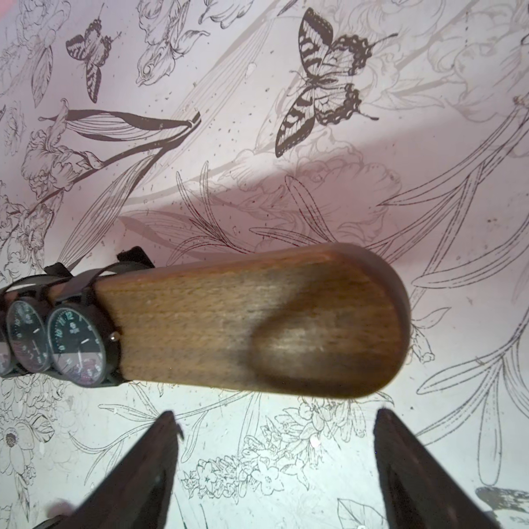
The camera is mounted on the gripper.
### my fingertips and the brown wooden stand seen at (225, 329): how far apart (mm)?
approx. 37mm

